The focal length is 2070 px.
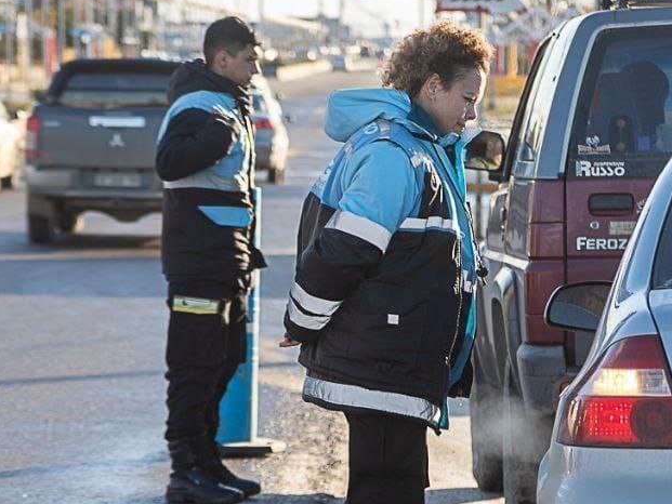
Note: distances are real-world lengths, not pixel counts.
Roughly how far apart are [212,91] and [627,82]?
177cm

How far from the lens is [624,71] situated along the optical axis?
6981 millimetres

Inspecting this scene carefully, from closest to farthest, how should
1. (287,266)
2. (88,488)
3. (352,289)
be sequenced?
(352,289), (88,488), (287,266)

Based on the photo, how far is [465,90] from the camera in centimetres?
549

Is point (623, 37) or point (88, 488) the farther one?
point (88, 488)

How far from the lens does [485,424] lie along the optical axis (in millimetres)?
8152

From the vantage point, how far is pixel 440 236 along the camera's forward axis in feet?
17.4

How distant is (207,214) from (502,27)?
101 ft

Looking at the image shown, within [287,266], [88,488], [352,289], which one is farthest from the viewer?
[287,266]

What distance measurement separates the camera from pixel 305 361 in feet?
17.8

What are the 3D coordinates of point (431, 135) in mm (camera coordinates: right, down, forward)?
(248, -303, 5411)

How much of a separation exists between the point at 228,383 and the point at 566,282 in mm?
2394

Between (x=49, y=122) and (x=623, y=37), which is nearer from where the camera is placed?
(x=623, y=37)

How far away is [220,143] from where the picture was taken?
777 centimetres

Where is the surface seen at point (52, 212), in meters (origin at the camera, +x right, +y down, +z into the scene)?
(-2.83, -0.39, 20.90)

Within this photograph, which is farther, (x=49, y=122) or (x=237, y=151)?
(x=49, y=122)

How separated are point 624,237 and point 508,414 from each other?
0.90 m

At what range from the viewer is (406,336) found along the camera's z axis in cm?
529

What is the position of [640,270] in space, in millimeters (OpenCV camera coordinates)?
(683, 42, 4635)

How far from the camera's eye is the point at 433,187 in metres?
5.32

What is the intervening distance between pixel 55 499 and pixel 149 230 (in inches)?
597

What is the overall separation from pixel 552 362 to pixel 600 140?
2.61ft

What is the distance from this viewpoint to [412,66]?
18.0ft
